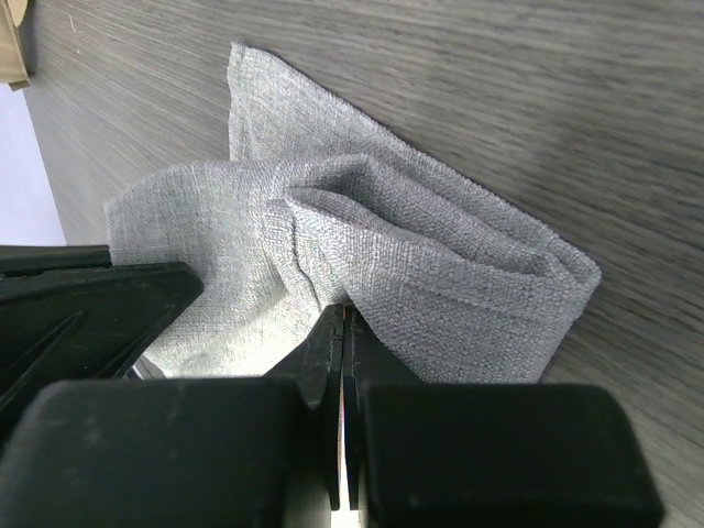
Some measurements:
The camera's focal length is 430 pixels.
**Question:** In this photo, does the point at <193, 172> lie less than 7cm from the point the shot was taken from?
**Answer:** no

**Question:** The point at <657, 52> and the point at <321, 219>: which is further from the camera?
**Answer:** the point at <321, 219>

**Question:** How far is the point at <430, 202> from where the picture was taken?
**Answer:** 11.8cm

